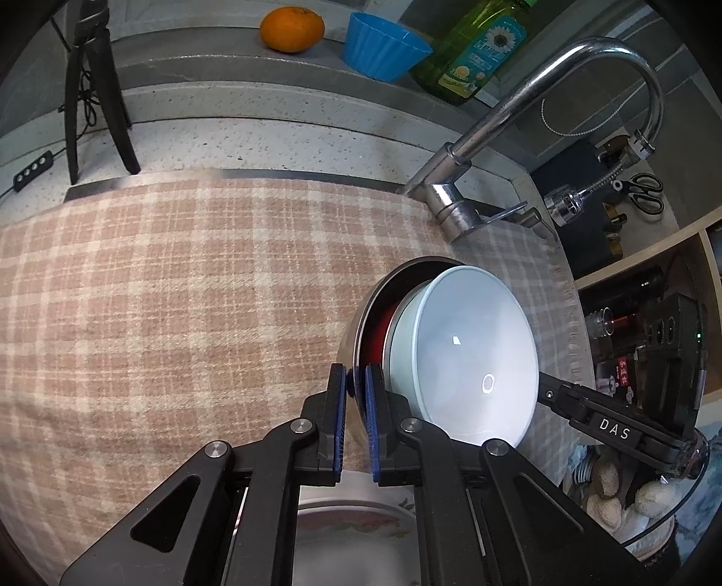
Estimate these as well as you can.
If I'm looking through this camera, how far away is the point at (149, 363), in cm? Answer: Its depth is about 14.1cm.
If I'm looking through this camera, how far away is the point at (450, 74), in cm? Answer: About 27.2cm from the camera.
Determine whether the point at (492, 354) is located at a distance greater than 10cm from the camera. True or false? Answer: true
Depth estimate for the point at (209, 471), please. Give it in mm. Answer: Approximately 55mm.
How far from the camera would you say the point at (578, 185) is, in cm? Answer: About 39.9cm.
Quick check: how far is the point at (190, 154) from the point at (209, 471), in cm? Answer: Just about 29.9cm.
